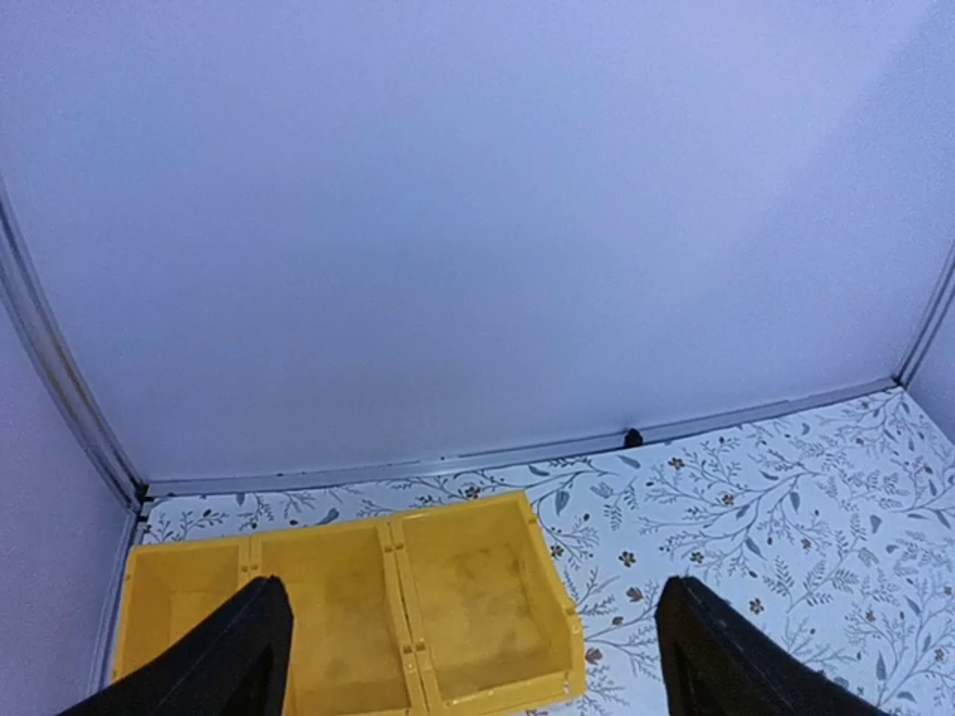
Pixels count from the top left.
Q: From the tips of the fingers, how far is it to the yellow bin at (436,610)?
A: 366 mm
